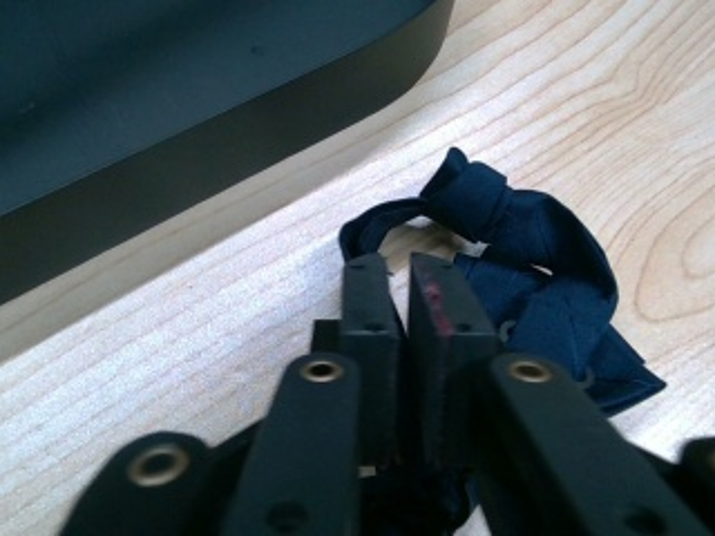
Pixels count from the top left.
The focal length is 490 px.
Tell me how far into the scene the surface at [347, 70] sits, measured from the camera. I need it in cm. 13 centimeters
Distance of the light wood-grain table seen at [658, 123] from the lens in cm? 16 centimeters
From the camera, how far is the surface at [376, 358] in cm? 7 centimeters
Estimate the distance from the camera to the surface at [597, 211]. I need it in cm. 15 centimeters
